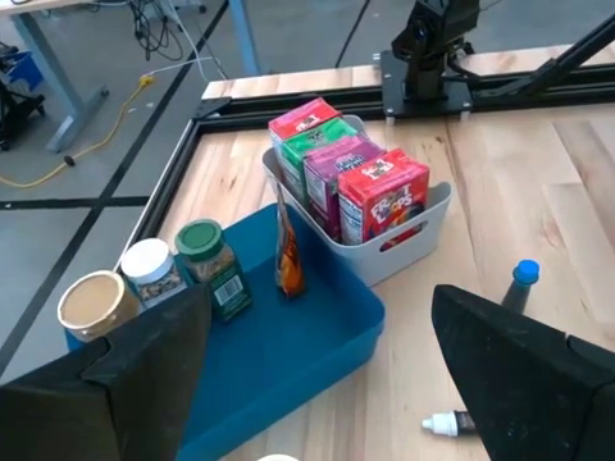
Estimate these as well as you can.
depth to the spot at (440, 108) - 613 mm
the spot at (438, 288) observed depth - 107 mm
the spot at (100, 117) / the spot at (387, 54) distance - 2429 mm
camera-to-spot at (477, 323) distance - 87 mm
